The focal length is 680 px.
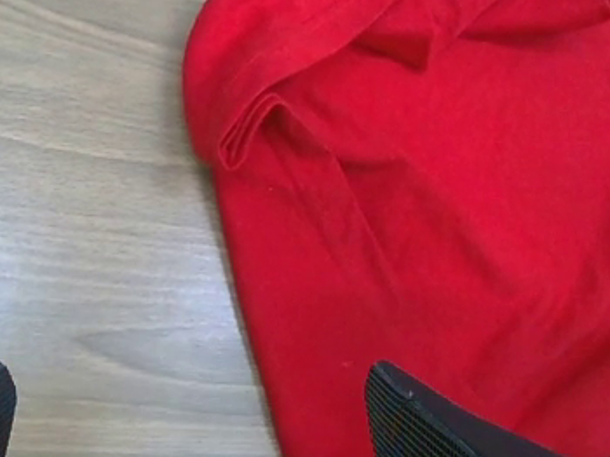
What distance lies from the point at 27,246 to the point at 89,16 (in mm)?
105

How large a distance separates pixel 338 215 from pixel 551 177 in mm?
132

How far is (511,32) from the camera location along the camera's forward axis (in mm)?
394

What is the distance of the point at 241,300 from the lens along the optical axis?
0.990 ft

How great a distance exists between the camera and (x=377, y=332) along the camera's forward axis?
32.6cm

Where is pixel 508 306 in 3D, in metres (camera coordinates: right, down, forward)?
(0.102, 0.040, 0.360)

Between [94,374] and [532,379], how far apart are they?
0.221 meters

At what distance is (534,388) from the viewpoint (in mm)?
359

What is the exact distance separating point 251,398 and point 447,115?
176mm

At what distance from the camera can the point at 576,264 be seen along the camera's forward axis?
383 mm

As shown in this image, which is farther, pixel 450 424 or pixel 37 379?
pixel 37 379

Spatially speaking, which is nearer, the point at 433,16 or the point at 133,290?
the point at 133,290

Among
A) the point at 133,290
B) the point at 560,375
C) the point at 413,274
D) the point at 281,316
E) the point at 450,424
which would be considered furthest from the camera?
the point at 560,375

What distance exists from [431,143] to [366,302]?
0.090 metres

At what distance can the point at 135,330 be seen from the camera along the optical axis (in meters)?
0.281

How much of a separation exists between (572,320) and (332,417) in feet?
0.484

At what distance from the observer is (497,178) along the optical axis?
0.372 meters

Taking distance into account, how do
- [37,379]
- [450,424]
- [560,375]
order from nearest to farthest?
[450,424] → [37,379] → [560,375]

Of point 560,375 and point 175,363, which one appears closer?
point 175,363

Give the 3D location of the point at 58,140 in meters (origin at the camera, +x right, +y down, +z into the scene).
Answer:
(-0.104, -0.037, 0.281)

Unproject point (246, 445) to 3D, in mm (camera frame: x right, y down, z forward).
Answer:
(-26, 95, 292)

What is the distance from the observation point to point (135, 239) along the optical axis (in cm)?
28.8

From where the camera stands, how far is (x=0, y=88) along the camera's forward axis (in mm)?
275
